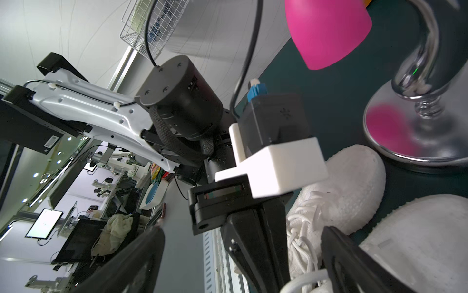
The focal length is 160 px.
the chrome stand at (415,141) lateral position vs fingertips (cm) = right 22
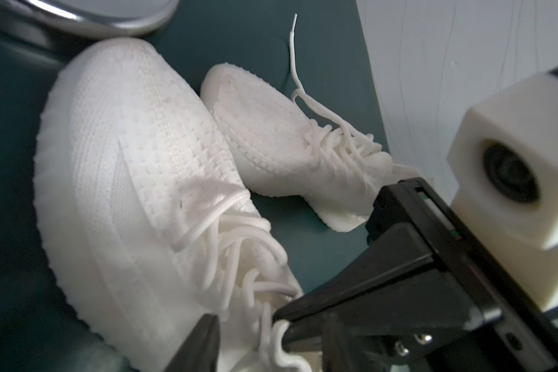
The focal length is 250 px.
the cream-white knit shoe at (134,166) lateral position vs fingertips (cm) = left 6
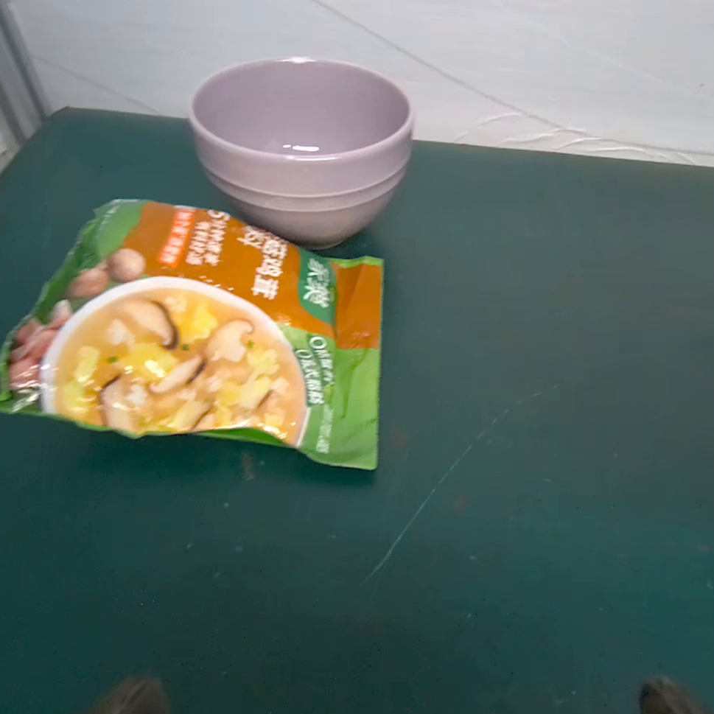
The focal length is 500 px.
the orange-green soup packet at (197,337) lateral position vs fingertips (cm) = left 8
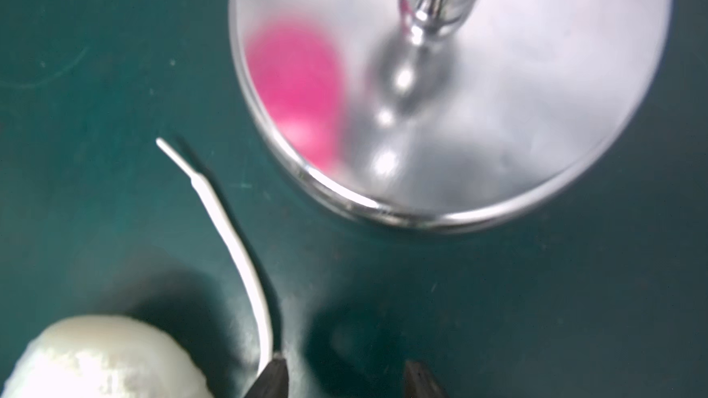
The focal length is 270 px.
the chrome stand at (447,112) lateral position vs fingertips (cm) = right 4
